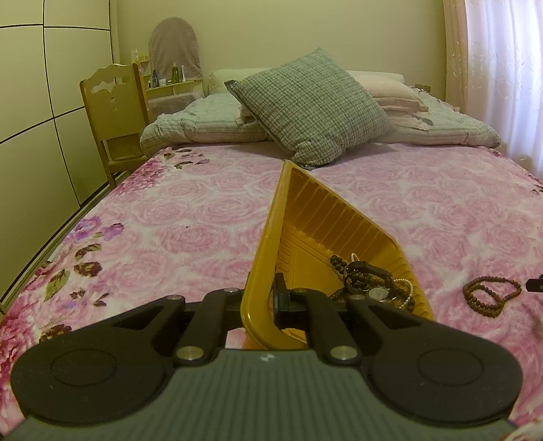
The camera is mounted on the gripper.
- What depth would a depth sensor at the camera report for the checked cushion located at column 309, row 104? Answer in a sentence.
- It's roughly 702 mm from the lens.
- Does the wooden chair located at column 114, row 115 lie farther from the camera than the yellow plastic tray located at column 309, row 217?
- Yes
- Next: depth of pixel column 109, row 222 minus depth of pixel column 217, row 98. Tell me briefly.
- Something like -866 mm.
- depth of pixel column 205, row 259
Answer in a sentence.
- I'd estimate 387 mm.
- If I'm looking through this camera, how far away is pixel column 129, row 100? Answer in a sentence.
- I'd say 1055 mm.
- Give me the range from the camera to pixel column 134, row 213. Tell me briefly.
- Roughly 517 mm from the viewpoint.
